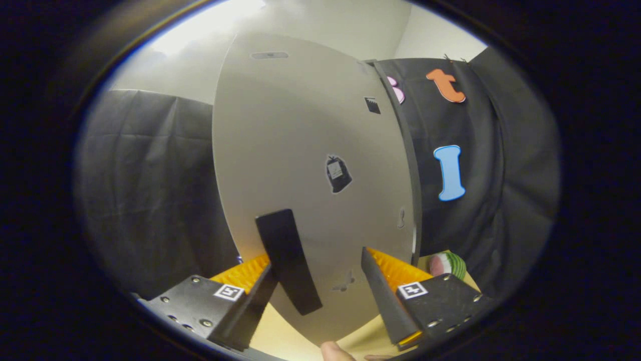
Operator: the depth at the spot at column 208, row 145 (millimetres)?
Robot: 717
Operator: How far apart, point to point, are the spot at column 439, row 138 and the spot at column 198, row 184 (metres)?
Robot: 1.219
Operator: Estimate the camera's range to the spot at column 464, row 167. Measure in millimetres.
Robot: 579
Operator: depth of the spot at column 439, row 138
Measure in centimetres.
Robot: 61.4
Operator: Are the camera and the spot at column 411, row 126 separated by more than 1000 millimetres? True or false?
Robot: False.
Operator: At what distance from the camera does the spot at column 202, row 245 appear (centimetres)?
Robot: 61.0
